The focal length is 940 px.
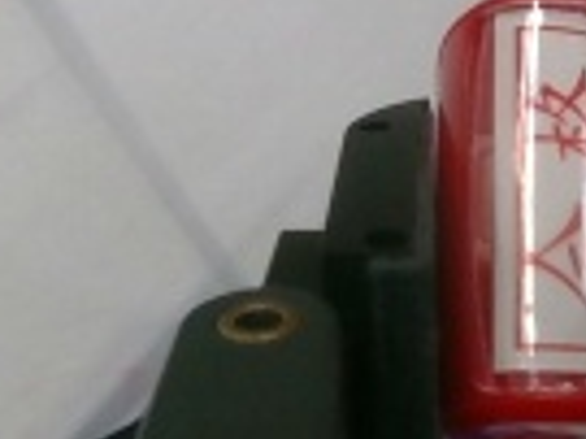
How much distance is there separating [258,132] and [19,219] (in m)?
0.06

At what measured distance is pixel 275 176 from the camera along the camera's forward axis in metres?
0.24

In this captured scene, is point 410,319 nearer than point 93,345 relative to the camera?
Yes

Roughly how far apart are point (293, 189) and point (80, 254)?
0.05 meters

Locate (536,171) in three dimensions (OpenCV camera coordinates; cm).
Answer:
(2.6, -0.5, 9.6)

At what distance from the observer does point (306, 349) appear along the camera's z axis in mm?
76

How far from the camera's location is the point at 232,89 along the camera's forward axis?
0.26m

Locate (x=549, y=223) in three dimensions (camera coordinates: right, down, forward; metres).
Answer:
(0.027, 0.000, 0.095)

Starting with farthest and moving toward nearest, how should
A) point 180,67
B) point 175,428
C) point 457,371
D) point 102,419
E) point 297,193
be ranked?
point 180,67
point 297,193
point 102,419
point 457,371
point 175,428

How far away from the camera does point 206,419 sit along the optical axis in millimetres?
69

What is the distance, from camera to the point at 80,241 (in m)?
0.24

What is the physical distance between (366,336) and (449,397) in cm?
1.4

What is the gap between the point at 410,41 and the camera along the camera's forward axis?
0.26 m

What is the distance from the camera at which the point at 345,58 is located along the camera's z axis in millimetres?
260

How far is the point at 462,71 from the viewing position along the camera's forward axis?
0.10 metres

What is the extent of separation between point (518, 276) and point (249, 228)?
5.66 inches

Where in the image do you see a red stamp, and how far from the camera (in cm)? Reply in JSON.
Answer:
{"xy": [536, 219], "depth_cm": 9.5}
